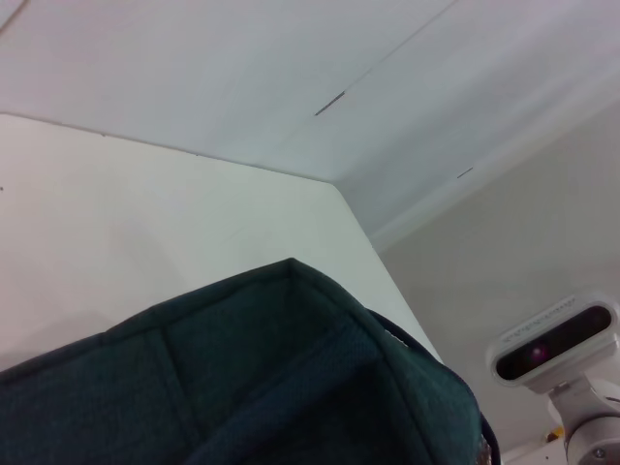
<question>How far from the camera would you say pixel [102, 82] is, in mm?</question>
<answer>~448 mm</answer>
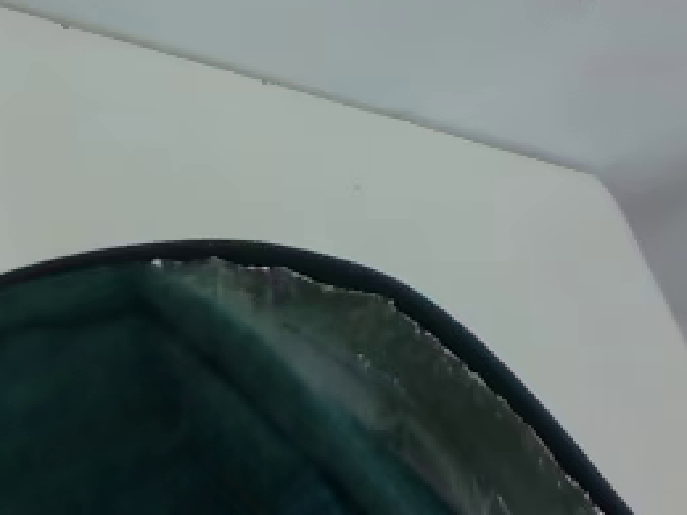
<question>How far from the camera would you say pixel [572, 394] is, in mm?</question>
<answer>~806 mm</answer>
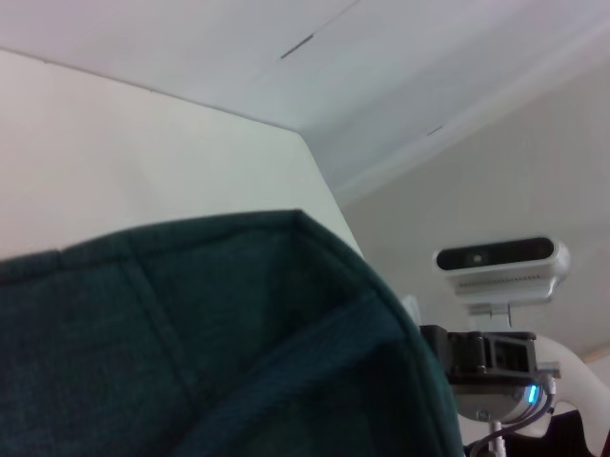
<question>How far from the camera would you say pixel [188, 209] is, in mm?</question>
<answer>~541 mm</answer>
